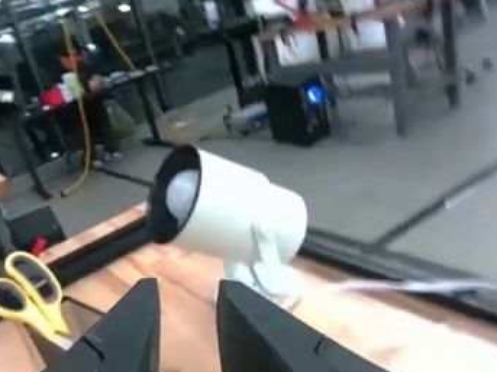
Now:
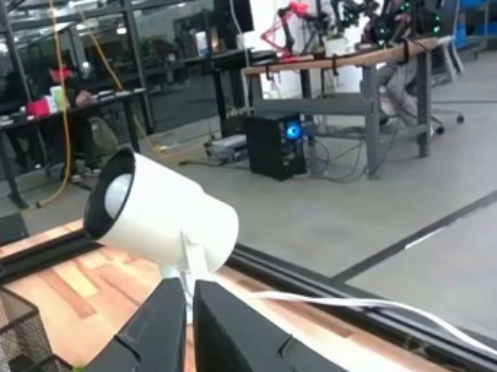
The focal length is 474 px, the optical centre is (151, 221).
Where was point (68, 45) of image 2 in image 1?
[74, 29]
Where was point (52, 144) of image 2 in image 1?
[68, 131]
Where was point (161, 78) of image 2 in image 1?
[171, 53]
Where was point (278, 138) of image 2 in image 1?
[300, 104]
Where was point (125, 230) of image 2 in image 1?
[193, 230]
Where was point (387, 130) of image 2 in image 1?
[414, 85]
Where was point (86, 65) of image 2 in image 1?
[92, 47]
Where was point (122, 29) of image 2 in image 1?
[125, 7]
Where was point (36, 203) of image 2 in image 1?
[61, 192]
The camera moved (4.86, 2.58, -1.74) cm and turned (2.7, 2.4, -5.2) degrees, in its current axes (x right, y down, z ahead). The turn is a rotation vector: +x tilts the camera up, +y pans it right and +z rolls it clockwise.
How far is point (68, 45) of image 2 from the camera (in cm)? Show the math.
In image 1: (74, 29)
Lens distortion: small
Corrected for the turn = (74, 29) rotated by (-2.7, -2.4, 5.2) degrees = (72, 46)
Disparity in x = 72 - 68 = 4 px, too small to triangulate
Depth by eye ≈ 459.1 cm
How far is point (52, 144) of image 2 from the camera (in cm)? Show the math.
In image 1: (68, 131)
Lens distortion: small
Corrected for the turn = (68, 131) rotated by (-2.7, -2.4, 5.2) degrees = (56, 145)
Disparity in x = 56 - 52 = 4 px, too small to triangulate
Depth by eye ≈ 447.7 cm
